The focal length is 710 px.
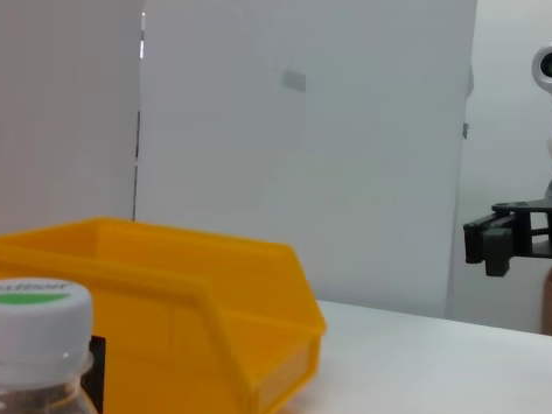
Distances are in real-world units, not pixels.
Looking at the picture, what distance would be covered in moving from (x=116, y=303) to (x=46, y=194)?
30.9cm

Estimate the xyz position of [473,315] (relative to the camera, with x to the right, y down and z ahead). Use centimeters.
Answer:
(79.7, 43.9, 287.4)

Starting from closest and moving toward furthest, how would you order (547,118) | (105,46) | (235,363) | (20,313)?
(20,313), (235,363), (105,46), (547,118)

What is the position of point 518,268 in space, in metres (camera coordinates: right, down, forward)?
(0.955, 0.244, 2.790)

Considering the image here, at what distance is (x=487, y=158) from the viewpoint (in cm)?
273.6

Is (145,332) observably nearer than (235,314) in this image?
Yes

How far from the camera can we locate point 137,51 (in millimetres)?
880

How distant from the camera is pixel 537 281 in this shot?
109.08 inches

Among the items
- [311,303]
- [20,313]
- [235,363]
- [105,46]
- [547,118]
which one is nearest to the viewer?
[20,313]

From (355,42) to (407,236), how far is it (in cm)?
24.0

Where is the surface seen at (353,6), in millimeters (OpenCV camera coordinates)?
(90, -236, 829)

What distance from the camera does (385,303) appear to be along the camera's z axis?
0.87m

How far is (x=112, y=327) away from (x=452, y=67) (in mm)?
520

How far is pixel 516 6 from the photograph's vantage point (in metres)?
2.60

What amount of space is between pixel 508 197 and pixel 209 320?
250.0 cm

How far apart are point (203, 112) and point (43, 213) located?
246 millimetres

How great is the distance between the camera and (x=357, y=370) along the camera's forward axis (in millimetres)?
633

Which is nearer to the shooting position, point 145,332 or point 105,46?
point 145,332

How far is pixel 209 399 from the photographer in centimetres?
44.9

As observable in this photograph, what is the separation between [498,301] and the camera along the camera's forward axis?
282.9 centimetres

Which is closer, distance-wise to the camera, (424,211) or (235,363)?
(235,363)

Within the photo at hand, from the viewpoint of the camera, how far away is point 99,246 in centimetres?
62.0

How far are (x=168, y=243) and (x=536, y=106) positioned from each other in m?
2.36
